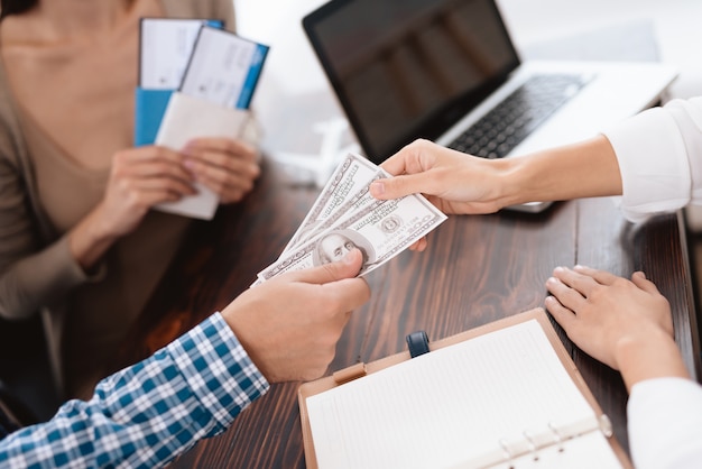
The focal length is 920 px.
In terms of distance to the camera, which is greater: the folded white paper or the surface at (543, 174)?
[A] the folded white paper
[B] the surface at (543, 174)
Answer: A
In this image, is the surface at (128, 260) over 70 cm away from the camera?
[A] Yes
[B] No
Answer: A
The laptop keyboard — depth?
[A] 106 cm
[B] 53 cm
Answer: A
how about the surface at (597, 278), is it farther than 33 cm from the camera
[A] Yes
[B] No
Answer: A
distance from the folded white paper at (190, 128) to the laptop keyboard at (517, 116)?
[A] 37 cm
[B] 80 cm
Answer: A
Tell me how far into the scene the surface at (358, 19) sits, measured from the camera.
[A] 155 cm
[B] 67 cm
[C] 234 cm
[D] 102 cm
Answer: D
